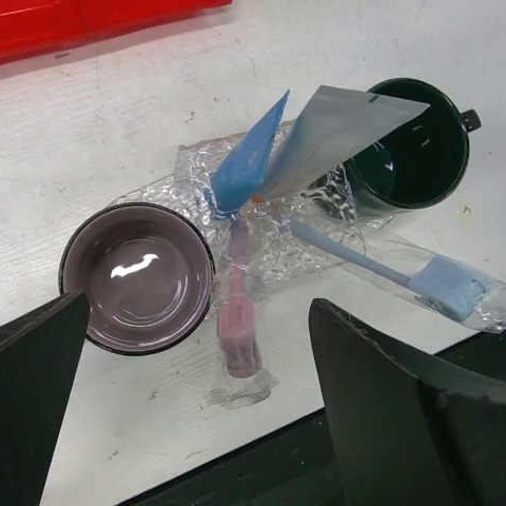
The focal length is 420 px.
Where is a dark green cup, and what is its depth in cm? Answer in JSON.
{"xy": [408, 171], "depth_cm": 32.9}
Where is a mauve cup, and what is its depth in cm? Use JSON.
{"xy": [139, 258], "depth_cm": 31.5}
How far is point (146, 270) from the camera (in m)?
0.32
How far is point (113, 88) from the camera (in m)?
0.33
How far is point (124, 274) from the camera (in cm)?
31.5
